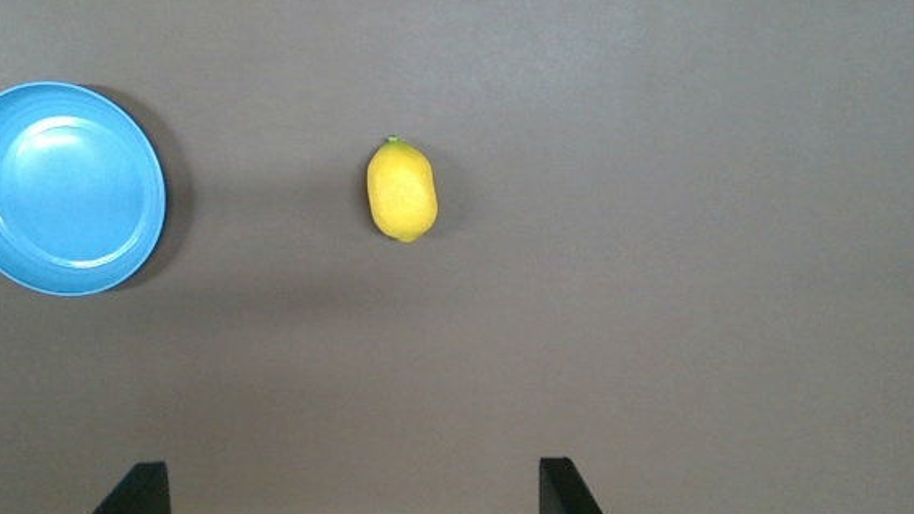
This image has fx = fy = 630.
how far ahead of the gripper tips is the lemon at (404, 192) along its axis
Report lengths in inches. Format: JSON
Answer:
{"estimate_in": 14.8}
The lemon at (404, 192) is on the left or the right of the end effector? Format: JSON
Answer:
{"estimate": "right"}
